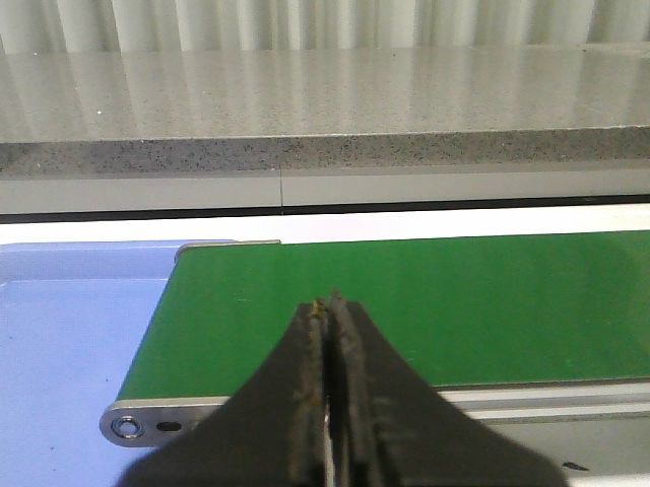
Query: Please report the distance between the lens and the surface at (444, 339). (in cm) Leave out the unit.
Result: 28.4
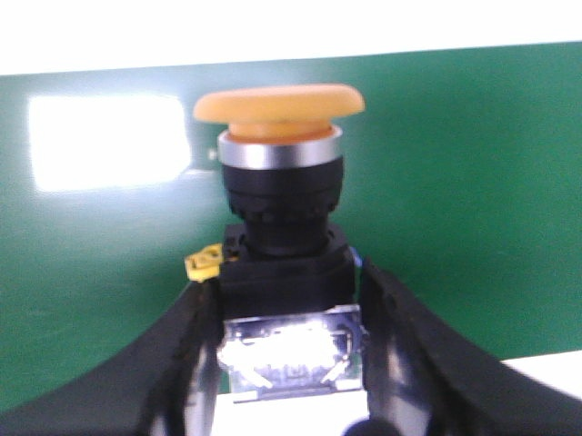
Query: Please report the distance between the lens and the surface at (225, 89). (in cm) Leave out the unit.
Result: 19.6
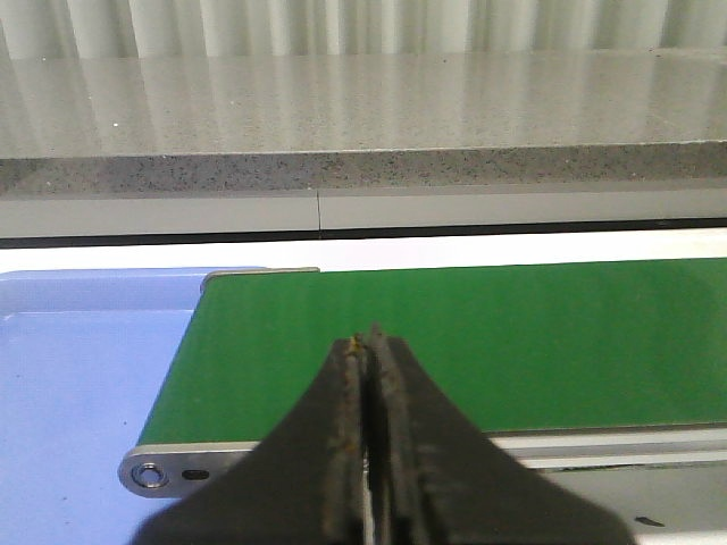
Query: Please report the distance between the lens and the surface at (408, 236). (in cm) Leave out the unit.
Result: 59.3
